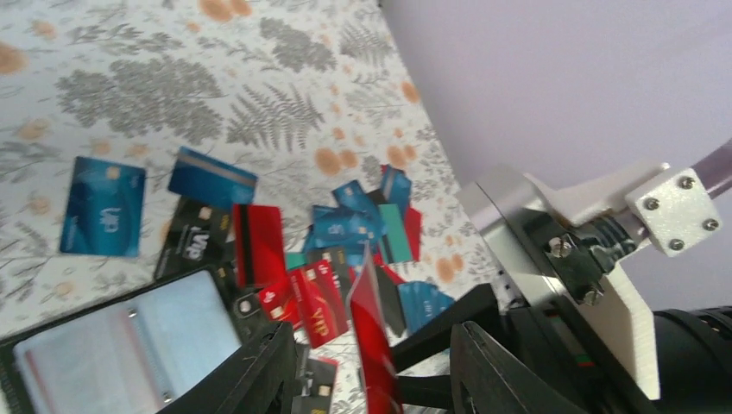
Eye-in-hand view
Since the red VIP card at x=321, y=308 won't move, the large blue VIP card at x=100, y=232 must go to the right in the image to meet it.
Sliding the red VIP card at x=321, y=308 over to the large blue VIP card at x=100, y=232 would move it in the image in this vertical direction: up.
